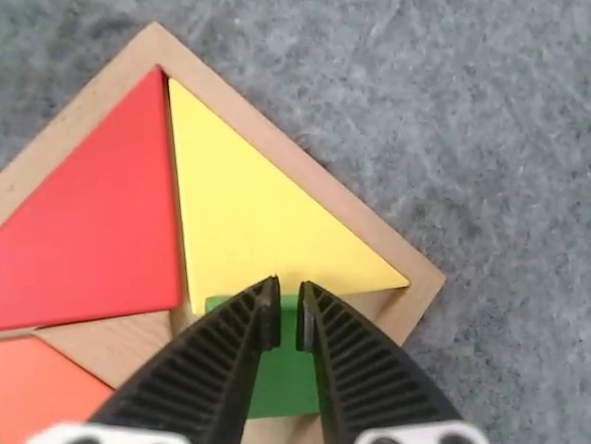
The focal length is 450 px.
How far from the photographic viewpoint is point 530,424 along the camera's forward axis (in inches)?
6.36

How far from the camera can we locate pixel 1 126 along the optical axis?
0.414 feet

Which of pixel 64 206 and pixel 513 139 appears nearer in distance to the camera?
pixel 64 206

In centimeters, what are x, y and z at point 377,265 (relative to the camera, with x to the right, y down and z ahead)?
(2.6, 1.4, 14.1)

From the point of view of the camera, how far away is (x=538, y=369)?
163 millimetres

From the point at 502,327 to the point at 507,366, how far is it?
14 millimetres

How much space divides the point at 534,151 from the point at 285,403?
125mm

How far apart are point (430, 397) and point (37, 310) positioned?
3.84 inches

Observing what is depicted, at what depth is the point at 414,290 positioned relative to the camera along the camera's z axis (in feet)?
0.477

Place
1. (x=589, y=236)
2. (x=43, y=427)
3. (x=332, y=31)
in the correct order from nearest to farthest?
(x=43, y=427) < (x=332, y=31) < (x=589, y=236)

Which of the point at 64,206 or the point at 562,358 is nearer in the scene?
the point at 64,206

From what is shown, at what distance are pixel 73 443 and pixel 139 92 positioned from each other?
0.092 meters

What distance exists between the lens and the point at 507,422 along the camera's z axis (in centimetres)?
16.0

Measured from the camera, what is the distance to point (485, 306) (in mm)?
159

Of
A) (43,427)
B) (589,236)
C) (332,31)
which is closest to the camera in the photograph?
(43,427)

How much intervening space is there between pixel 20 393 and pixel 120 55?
9.4 centimetres

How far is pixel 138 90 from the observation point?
0.128 meters

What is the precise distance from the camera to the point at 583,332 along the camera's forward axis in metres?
0.168

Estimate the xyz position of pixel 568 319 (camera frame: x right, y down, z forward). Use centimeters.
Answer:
(10.1, 3.6, 16.7)

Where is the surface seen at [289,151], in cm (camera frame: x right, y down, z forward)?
(-0.2, -2.1, 13.8)

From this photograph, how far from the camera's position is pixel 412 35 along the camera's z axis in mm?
156

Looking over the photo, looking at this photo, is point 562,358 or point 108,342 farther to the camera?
point 562,358

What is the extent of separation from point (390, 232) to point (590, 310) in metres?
0.089
